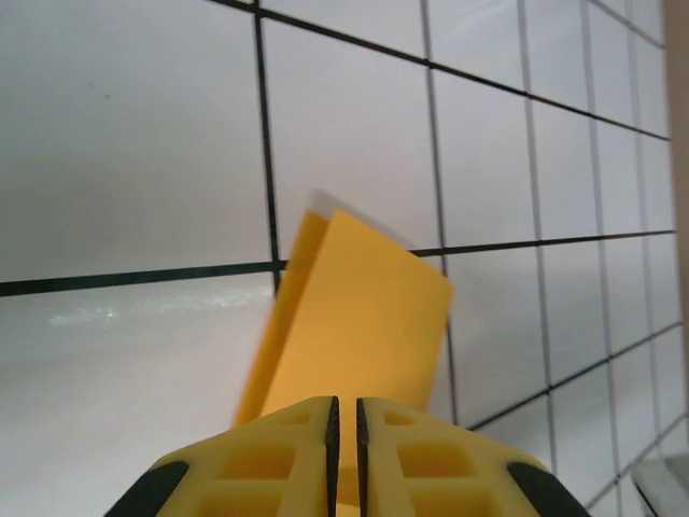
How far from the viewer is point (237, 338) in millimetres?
155

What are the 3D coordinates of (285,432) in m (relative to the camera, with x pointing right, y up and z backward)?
(-0.010, -0.030, -0.073)

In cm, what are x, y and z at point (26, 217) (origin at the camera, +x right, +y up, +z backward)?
(-8.9, 1.2, -11.9)

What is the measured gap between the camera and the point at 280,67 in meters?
0.17

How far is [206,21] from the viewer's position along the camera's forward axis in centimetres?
15.2

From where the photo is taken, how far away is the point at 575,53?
1.088ft

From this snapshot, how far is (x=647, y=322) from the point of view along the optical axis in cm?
40.3

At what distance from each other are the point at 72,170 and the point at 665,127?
1.828 ft

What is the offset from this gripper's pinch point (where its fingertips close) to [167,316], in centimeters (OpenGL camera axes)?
(-6.0, 1.6, -4.7)

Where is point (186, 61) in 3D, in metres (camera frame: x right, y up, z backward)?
(-0.054, 0.070, -0.148)

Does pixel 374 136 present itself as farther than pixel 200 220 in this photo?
Yes

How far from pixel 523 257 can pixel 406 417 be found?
0.22 meters

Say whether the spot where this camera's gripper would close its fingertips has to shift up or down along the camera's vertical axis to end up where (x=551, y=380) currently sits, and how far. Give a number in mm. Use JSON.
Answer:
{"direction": "down", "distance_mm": 48}

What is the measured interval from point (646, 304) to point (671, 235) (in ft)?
0.36

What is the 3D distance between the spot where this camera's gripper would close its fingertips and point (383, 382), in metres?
0.11

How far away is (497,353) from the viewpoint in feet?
0.83

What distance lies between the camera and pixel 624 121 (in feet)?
1.27

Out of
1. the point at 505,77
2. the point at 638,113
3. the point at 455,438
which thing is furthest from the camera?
the point at 638,113

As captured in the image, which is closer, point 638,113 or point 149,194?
point 149,194

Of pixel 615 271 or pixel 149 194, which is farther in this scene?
pixel 615 271

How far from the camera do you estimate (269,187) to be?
0.543 ft

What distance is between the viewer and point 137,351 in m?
0.14

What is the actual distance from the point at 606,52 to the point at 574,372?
277mm

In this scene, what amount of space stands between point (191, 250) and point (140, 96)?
53mm

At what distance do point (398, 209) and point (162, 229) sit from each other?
111mm

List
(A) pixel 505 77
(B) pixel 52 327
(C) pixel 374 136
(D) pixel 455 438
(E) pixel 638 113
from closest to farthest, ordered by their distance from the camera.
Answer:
1. (D) pixel 455 438
2. (B) pixel 52 327
3. (C) pixel 374 136
4. (A) pixel 505 77
5. (E) pixel 638 113

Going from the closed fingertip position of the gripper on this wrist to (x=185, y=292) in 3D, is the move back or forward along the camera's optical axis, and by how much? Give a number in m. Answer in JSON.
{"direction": "forward", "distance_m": 0.051}
